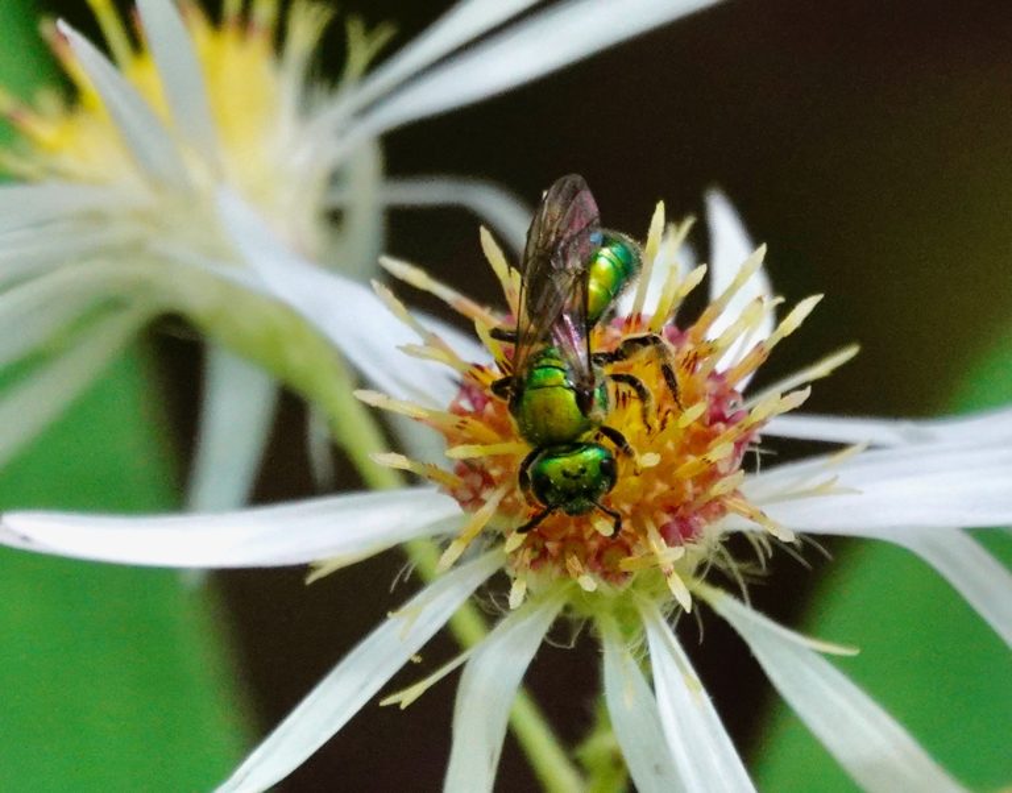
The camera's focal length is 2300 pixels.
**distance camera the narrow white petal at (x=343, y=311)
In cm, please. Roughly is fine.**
6

